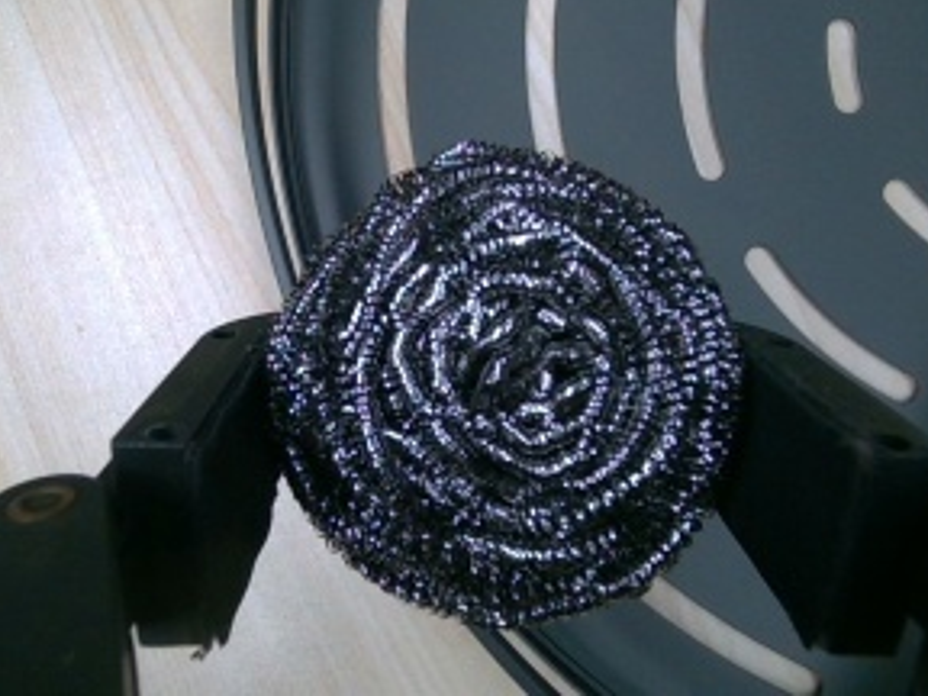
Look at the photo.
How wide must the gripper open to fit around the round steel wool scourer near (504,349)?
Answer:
5.3 centimetres.
